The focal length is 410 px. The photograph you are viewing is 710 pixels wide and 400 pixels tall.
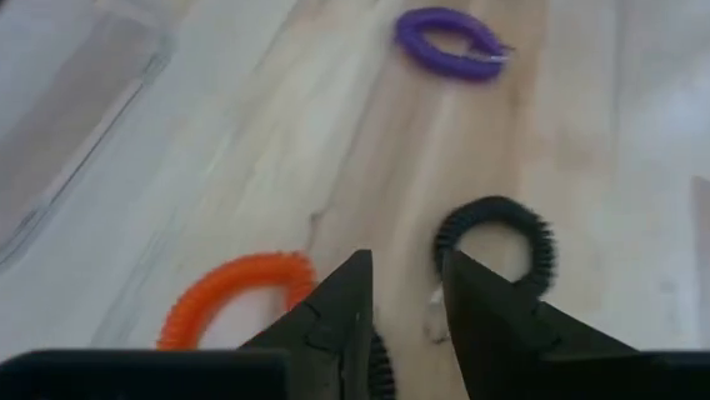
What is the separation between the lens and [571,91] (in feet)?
0.68

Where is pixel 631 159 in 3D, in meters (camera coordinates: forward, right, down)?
(0.195, 0.139, -0.020)

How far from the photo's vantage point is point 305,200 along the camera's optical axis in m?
0.16

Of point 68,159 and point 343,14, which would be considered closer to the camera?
point 68,159

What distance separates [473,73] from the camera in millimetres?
200

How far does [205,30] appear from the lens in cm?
19.4

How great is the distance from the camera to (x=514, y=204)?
0.550ft

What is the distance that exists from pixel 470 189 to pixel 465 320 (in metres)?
0.10

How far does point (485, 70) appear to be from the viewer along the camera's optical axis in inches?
7.94

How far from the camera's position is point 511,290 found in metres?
0.08

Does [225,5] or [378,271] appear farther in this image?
[225,5]

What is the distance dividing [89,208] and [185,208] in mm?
34

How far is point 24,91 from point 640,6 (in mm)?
334

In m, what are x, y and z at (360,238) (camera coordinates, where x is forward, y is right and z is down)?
(0.161, 0.002, 0.015)

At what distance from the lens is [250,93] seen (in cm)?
18.2

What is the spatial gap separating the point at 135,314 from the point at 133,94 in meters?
0.09

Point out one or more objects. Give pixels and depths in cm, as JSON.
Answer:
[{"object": "orange keychain", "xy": [233, 299], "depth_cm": 14.5}]
